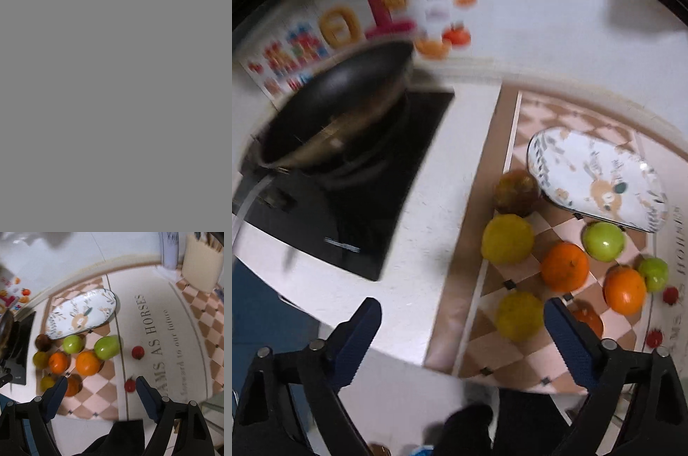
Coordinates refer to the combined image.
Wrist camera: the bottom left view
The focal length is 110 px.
Is the spot at pixel 174,303 less than 100 mm away from where the picture was taken?
No
I need to know: is the small red fruit near 130,386 over 400 mm from the camera?
No
Let me know whether the dark orange fruit near 73,386 is farther from the camera than 500 mm.
No
need distance the small red fruit near 130,386 to the dark orange fruit near 73,386
137 mm
Could you check which is nearer to the camera, the spot at pixel 161,359 or the spot at pixel 147,278?
The spot at pixel 161,359
Given the spot at pixel 106,420 and the spot at pixel 30,399, return the one farther from the camera.
The spot at pixel 30,399
camera distance: the spot at pixel 52,343 less than the spot at pixel 160,334?
No
